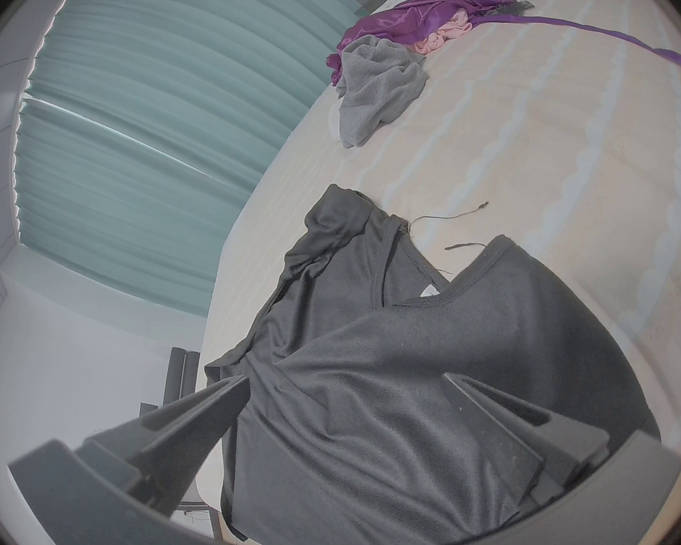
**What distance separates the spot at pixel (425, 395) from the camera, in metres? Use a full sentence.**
From where the picture was taken, the spot at pixel (425, 395) is about 0.122 metres away.

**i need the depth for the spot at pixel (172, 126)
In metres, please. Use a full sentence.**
The distance between the lens and the spot at pixel (172, 126) is 0.990 metres.

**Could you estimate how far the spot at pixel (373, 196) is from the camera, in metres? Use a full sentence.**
The spot at pixel (373, 196) sits 0.247 metres from the camera.

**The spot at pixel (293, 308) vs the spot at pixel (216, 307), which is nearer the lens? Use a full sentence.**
Comparing the spot at pixel (293, 308) and the spot at pixel (216, 307), the smaller distance from the camera belongs to the spot at pixel (293, 308).

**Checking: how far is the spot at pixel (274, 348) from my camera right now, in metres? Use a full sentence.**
Along the camera's viewing axis, the spot at pixel (274, 348) is 0.272 metres out.

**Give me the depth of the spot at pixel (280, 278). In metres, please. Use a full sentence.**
From the viewpoint of this photo, the spot at pixel (280, 278) is 0.334 metres away.

